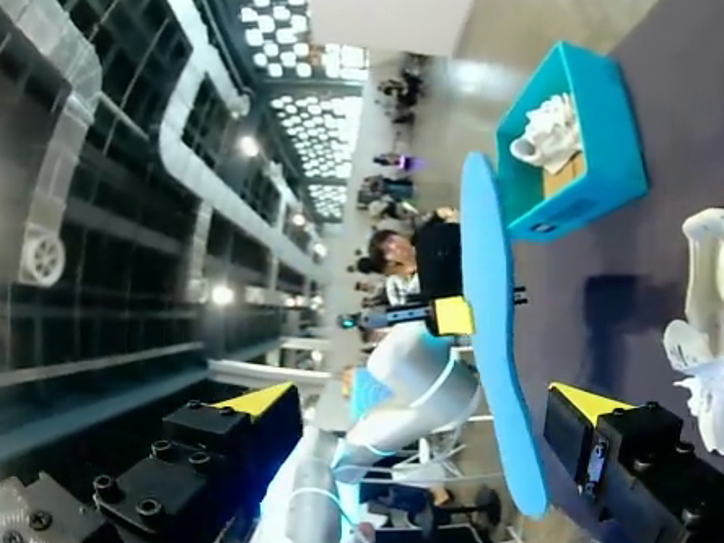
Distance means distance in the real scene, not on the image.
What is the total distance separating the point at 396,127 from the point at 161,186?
513.1cm

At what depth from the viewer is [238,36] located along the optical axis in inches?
226.52

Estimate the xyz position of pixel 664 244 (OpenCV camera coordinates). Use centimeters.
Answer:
(45.1, -4.0, 36.6)

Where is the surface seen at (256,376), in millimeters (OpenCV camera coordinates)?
(-2243, 2135, 6644)

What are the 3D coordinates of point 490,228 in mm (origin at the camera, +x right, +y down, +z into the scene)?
(72, -24, 181)

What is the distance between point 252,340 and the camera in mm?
7706

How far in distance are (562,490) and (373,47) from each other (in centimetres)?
695.3

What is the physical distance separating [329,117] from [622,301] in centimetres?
794.4

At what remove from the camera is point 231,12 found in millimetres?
5110

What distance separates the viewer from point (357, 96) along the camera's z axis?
720.5cm

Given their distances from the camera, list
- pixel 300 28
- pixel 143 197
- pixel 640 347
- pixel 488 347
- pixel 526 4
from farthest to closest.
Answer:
pixel 300 28, pixel 143 197, pixel 526 4, pixel 640 347, pixel 488 347

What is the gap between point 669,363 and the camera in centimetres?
33.4

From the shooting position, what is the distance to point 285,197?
791.8 cm

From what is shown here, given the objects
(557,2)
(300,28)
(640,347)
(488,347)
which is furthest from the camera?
(300,28)

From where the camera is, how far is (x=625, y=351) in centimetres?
44.3

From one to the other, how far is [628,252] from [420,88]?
7950 mm

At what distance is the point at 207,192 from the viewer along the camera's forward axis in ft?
20.342

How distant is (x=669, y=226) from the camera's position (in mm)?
355

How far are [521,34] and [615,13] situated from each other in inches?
62.35

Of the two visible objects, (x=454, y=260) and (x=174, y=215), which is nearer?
(x=454, y=260)

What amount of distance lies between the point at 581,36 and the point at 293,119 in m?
7.001

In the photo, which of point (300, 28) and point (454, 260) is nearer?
point (454, 260)

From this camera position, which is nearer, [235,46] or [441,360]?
[441,360]
